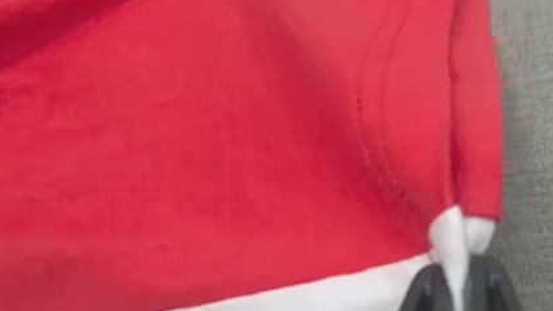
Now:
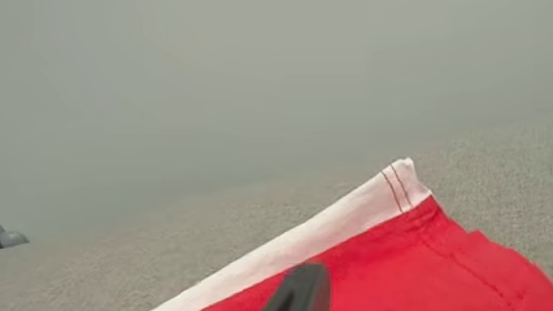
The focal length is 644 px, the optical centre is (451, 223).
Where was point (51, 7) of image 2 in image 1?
out of view
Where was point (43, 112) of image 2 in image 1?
out of view
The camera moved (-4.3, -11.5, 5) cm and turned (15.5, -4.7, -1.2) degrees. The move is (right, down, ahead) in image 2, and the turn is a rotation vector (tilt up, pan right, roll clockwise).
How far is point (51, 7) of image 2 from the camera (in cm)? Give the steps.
Match in image 1: out of view, so can't triangulate
Estimated depth ~ 68.7 cm
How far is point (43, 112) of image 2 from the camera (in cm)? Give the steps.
Match in image 1: out of view, so can't triangulate
Estimated depth ~ 76.5 cm
